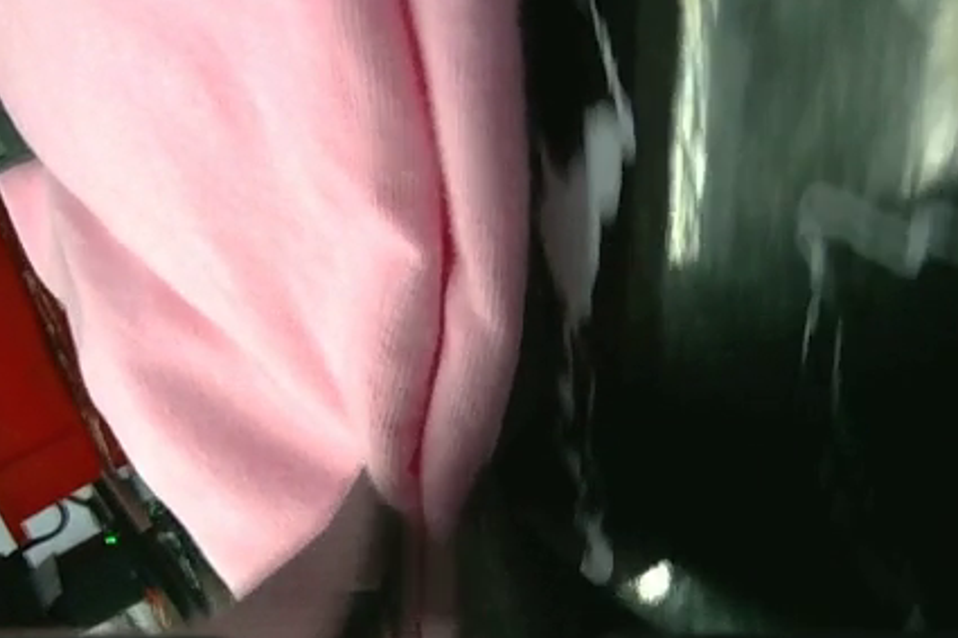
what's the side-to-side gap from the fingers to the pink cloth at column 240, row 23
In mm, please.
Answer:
Left 25 mm
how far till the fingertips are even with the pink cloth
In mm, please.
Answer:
30 mm
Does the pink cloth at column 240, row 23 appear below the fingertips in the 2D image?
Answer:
No
